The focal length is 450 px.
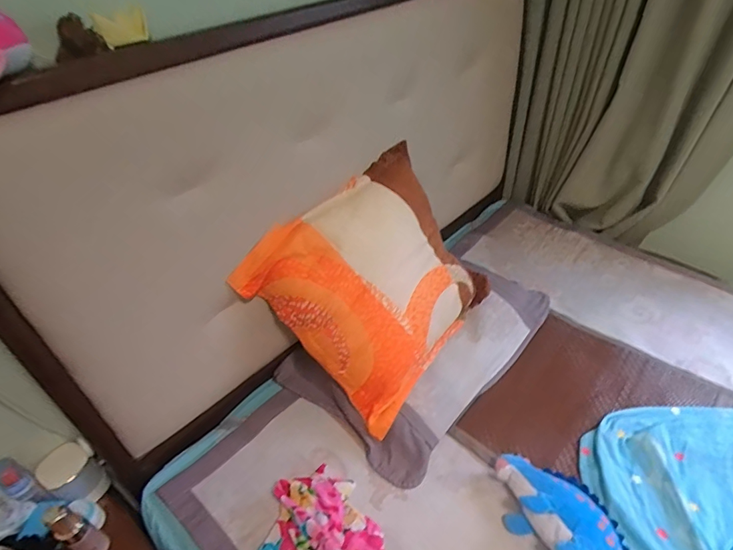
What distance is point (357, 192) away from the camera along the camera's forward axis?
1.002 metres

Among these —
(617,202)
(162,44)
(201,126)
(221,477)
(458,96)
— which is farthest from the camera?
(617,202)

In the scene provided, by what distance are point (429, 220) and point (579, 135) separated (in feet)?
2.127

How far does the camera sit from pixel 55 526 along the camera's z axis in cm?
74.0

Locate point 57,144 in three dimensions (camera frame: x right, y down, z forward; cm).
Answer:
(-41.8, -17.5, 60.6)

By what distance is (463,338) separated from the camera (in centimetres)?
113.4

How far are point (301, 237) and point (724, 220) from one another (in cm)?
127.7

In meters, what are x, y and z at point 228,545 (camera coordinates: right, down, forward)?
(-0.258, 0.507, 0.836)

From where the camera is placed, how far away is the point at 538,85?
56.33 inches

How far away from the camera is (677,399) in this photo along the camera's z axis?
3.413ft

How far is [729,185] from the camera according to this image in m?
1.293

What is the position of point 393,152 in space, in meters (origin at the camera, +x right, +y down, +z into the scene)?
(0.065, -0.289, 1.068)

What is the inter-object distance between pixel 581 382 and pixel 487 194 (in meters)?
0.723

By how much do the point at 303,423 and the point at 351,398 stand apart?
13.3cm

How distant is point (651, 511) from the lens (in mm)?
847

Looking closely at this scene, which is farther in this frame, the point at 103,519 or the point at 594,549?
the point at 103,519

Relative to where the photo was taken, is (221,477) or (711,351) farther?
(711,351)

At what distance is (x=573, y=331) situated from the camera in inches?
47.82

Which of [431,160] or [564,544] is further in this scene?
[431,160]

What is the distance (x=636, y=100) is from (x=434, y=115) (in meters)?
0.552

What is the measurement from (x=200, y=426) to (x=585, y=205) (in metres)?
1.336

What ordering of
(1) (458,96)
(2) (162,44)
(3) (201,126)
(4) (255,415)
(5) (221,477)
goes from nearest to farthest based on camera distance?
1. (2) (162,44)
2. (3) (201,126)
3. (5) (221,477)
4. (4) (255,415)
5. (1) (458,96)

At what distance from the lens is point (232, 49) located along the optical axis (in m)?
0.787
